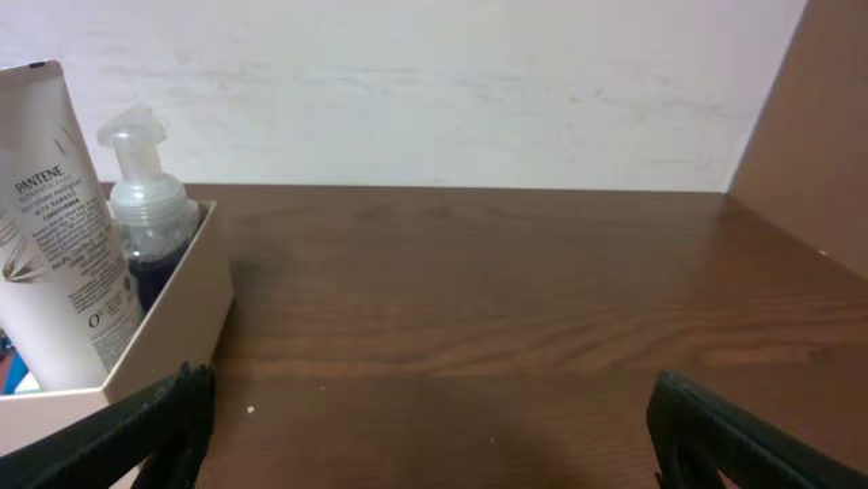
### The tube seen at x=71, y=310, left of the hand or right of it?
left

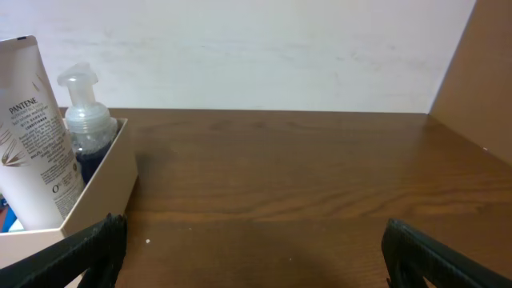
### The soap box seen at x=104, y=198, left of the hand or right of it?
left

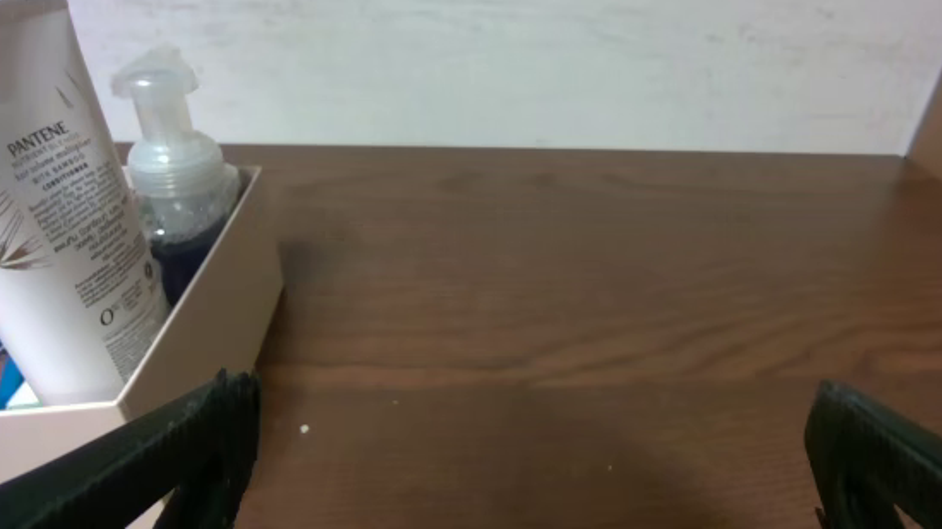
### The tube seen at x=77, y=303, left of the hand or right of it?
left

